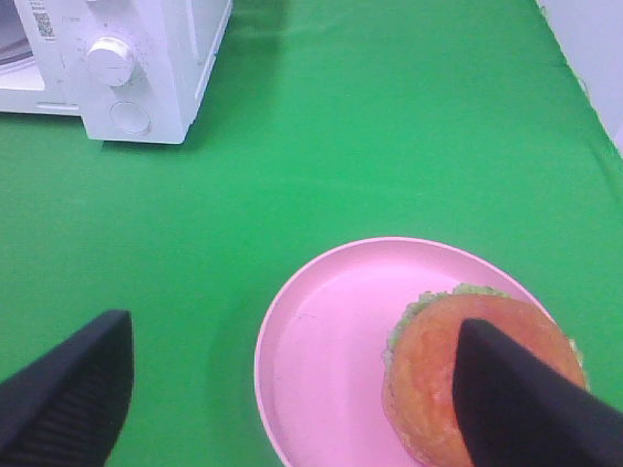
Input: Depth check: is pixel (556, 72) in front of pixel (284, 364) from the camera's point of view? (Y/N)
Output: N.
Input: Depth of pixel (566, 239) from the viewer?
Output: About 18 inches.
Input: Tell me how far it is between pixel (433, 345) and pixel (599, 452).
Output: About 9 inches.
